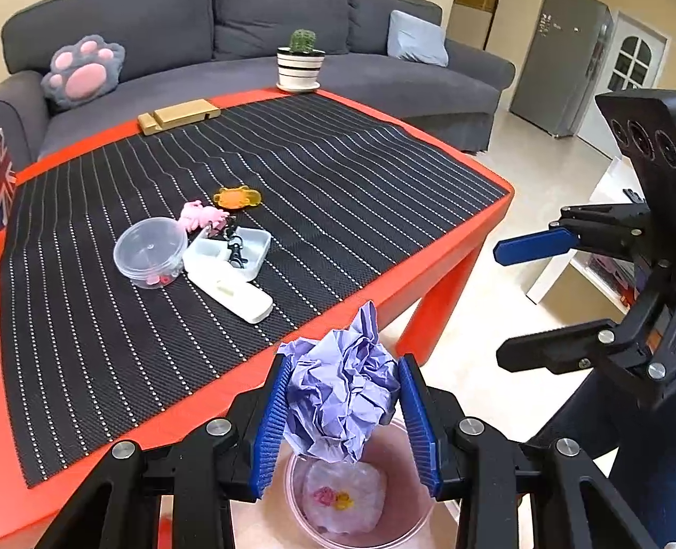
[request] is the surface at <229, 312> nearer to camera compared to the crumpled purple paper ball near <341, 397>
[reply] nope
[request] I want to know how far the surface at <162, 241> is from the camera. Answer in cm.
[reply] Seen from the camera, the surface at <162, 241> lies at a depth of 22.1 cm.
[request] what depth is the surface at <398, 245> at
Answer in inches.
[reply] The surface at <398, 245> appears at a camera distance of 11.2 in.
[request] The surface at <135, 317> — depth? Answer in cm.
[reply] From where the picture was taken, the surface at <135, 317> is about 19.8 cm away.
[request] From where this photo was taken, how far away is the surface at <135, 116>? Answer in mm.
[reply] The distance between the lens and the surface at <135, 116> is 555 mm.
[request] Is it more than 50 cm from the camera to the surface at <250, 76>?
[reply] yep
